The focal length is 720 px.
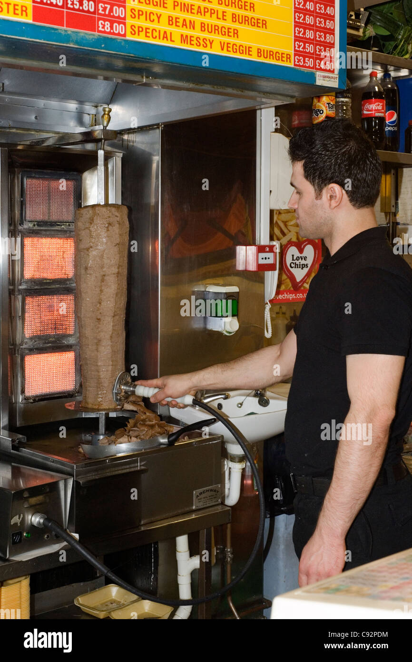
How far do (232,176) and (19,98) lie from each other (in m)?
0.94

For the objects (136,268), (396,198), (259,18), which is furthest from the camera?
(396,198)

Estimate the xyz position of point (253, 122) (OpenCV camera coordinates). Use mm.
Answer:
(206, -906, 3133)

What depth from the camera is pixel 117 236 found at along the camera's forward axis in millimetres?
2271

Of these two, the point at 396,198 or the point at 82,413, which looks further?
the point at 396,198

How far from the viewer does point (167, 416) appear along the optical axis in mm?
2781

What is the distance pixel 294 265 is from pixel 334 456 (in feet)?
5.64

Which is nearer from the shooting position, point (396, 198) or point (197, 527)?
point (197, 527)

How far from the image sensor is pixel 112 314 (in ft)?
7.56

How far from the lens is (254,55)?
5.95 feet

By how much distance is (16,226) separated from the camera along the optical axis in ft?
7.93

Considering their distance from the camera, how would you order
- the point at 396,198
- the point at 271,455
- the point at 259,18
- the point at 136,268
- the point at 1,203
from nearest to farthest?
1. the point at 259,18
2. the point at 1,203
3. the point at 136,268
4. the point at 271,455
5. the point at 396,198

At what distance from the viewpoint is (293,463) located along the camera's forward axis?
1921 millimetres

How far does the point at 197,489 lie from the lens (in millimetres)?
2354

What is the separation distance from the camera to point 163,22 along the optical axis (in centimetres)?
166

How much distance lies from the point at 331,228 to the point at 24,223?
107 cm

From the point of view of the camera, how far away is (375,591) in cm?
81

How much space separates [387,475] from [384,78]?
2.53 metres

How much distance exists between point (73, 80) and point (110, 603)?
193cm

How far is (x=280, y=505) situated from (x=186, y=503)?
1.02 m

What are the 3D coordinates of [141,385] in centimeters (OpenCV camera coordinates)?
(-21, 18, 235)

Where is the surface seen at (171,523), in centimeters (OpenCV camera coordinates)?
(-11, 60, 226)
